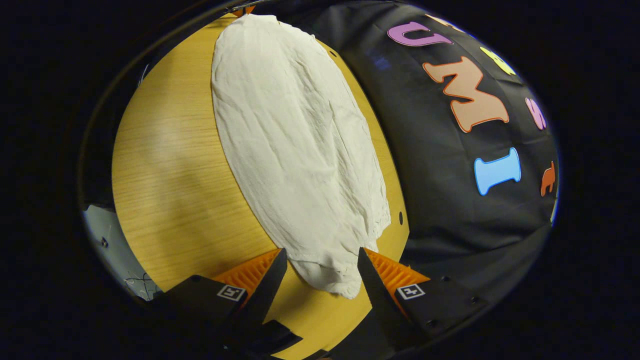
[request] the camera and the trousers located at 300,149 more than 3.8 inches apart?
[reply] yes
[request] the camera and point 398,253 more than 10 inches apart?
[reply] yes
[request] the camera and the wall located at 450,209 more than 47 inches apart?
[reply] no
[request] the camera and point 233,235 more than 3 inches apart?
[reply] yes
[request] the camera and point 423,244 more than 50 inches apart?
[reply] no
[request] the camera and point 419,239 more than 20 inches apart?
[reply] yes
